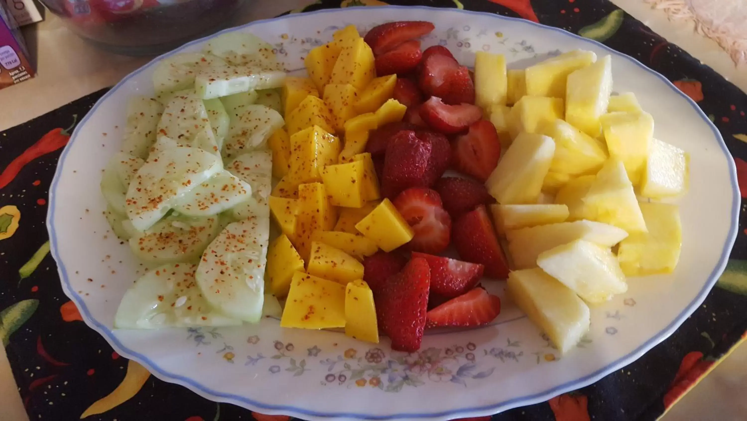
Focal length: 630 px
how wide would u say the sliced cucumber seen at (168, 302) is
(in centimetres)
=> 2.8 centimetres
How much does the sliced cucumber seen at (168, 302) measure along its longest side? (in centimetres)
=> 5.5 centimetres
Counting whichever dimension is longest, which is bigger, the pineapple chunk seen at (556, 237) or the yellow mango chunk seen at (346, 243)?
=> the pineapple chunk
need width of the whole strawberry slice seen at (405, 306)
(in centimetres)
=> 2.3 centimetres
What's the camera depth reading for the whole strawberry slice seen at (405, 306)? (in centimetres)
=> 27.7 centimetres
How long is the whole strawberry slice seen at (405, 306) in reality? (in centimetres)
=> 4.1 centimetres
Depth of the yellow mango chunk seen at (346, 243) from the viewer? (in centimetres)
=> 31.0 centimetres
